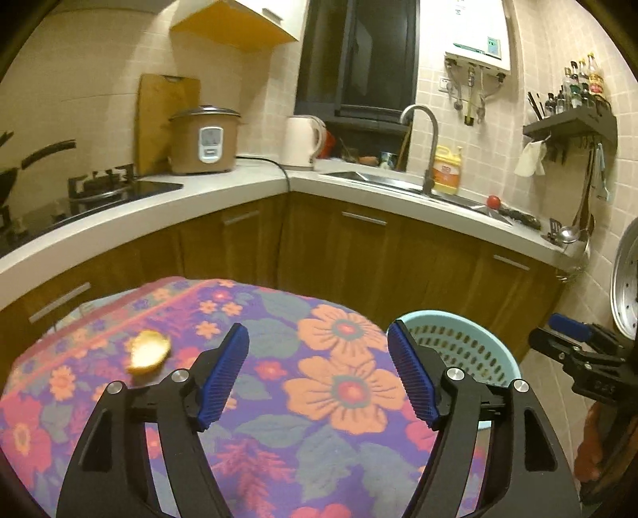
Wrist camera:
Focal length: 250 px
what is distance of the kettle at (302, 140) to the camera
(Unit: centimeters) Its depth is about 91.1 cm.
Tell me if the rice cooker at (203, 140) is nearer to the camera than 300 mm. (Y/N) N.
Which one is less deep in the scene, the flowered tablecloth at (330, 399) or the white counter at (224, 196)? The flowered tablecloth, it seems.
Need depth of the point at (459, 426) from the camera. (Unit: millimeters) Close to 48 mm.
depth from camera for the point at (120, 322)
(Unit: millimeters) About 248 mm.
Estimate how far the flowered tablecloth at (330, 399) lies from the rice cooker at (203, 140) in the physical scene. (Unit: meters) About 0.789 m.
